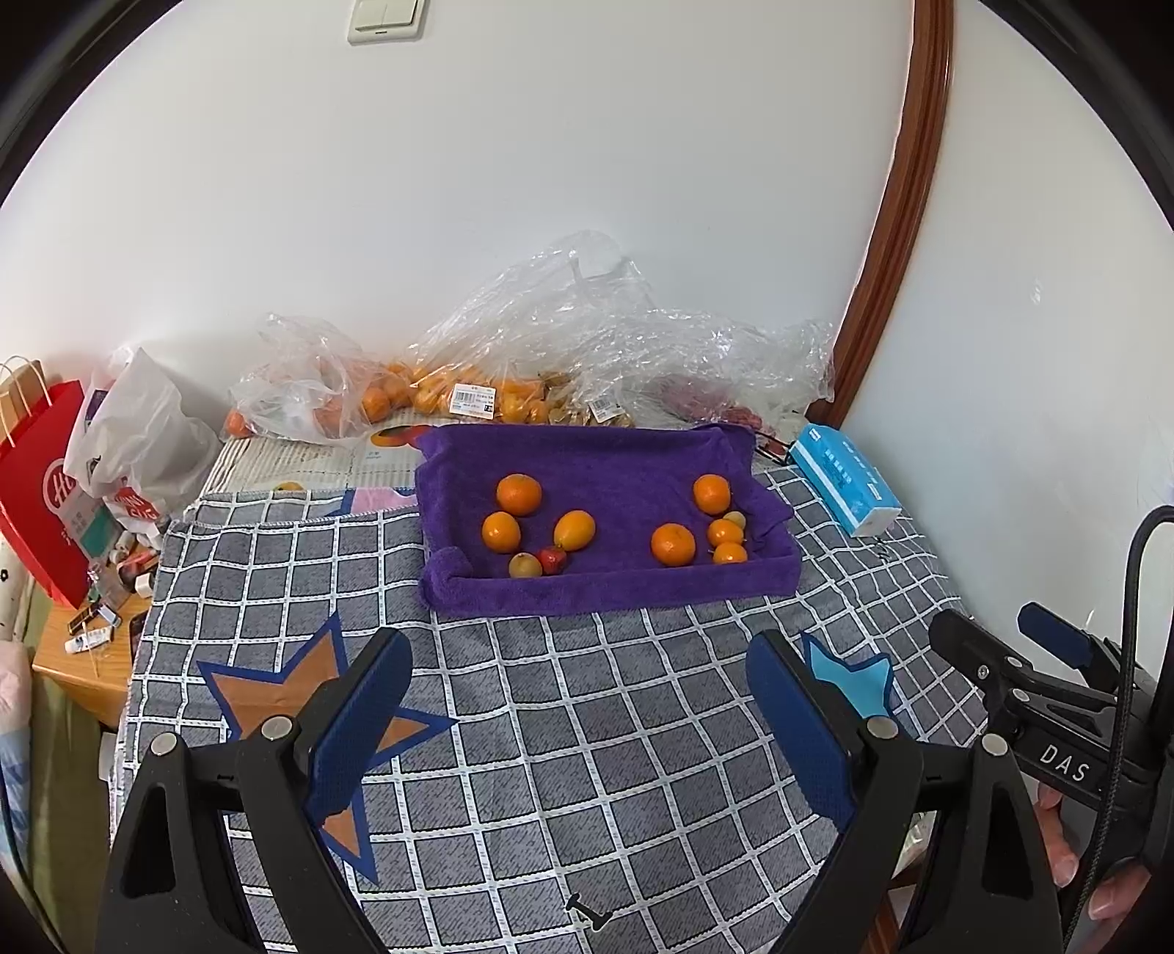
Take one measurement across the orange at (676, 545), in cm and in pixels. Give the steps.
True size ≈ 4.1 cm
Endpoints: (650, 545), (695, 545)
Size in pixels = 695 - 650 = 45 px
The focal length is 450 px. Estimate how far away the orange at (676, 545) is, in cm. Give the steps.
Depth = focal length × true size / size in pixels = 450 × 4.1 / 45 = 41.0 cm
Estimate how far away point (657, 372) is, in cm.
50.8
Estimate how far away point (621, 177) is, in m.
0.447
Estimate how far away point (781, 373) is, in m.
0.603
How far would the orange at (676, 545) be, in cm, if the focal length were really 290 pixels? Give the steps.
Depth = focal length × true size / size in pixels = 290 × 4.1 / 45 = 26.4 cm
